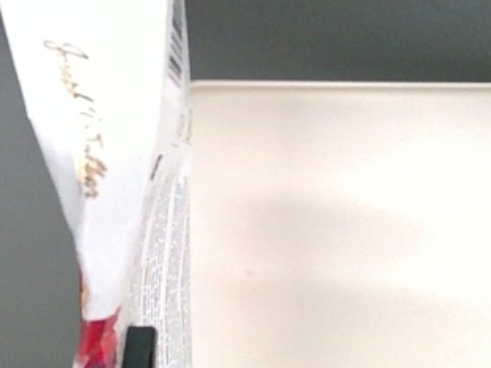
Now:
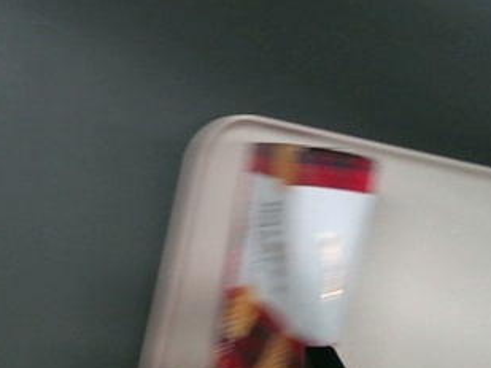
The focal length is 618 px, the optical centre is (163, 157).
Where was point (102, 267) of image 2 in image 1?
hidden
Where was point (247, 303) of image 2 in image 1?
moved
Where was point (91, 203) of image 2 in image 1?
hidden
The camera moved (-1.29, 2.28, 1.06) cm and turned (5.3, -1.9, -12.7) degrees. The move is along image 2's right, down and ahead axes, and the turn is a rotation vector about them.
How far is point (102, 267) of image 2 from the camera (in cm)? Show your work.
In image 1: hidden, so can't triangulate
Depth by eye ≈ 38.0 cm
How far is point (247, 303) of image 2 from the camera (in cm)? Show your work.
In image 1: it moved, so can't triangulate
Depth by eye ≈ 35.4 cm
